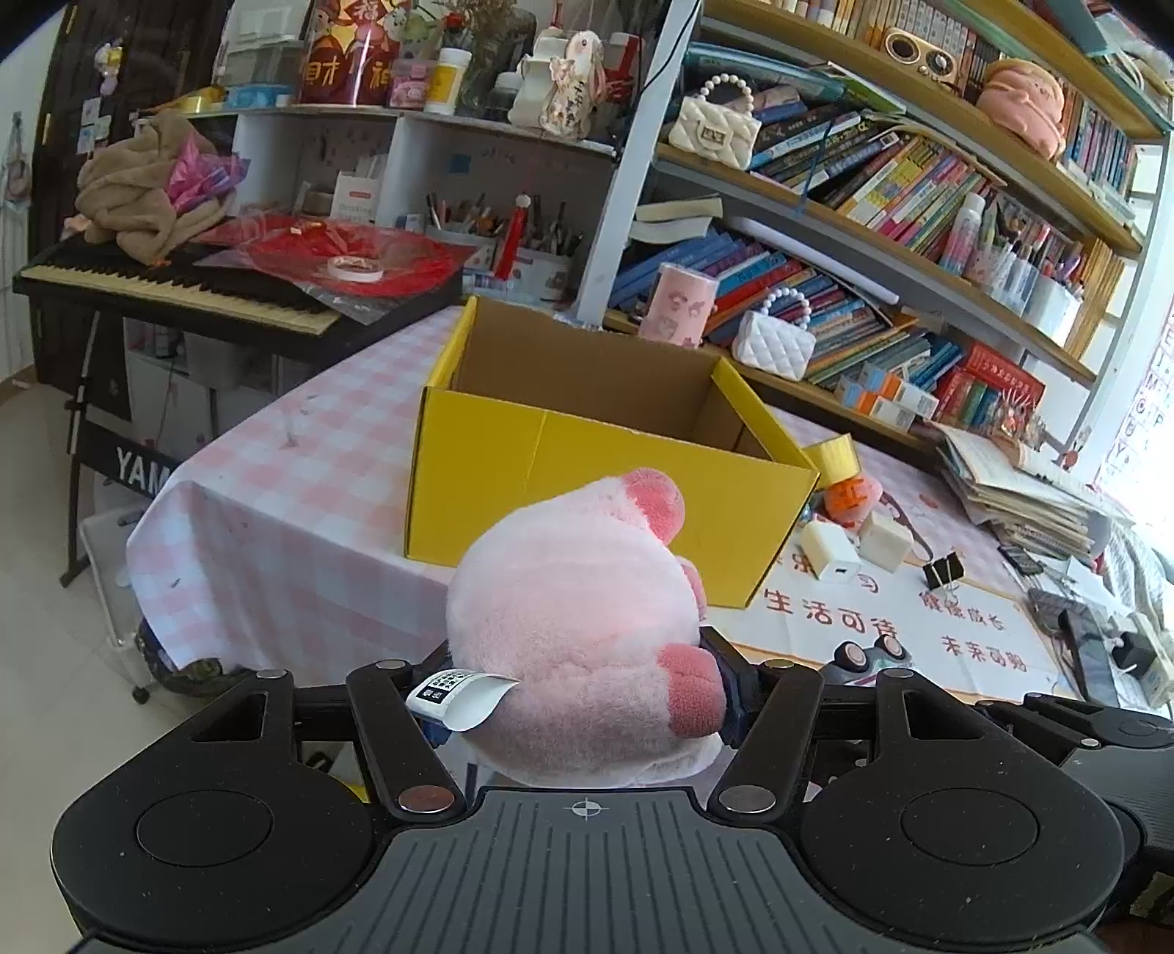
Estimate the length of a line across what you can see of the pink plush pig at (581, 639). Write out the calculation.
Physical size ≈ 5.4 cm
Edges: (456, 665), (699, 615)
Size in pixels = sqrt((699 - 456)^2 + (665 - 615)^2) = 248 px
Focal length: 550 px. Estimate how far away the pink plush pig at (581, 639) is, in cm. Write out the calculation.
Distance = focal length * physical size / size in pixels = 550 * 5.4 / 248 = 12.0 cm
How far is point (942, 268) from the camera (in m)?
0.676
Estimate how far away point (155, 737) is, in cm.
72.5
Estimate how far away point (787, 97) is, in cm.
62.6
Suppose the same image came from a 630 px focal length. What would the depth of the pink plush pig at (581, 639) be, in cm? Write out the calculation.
Distance = focal length * physical size / size in pixels = 630 * 5.4 / 248 = 13.7 cm
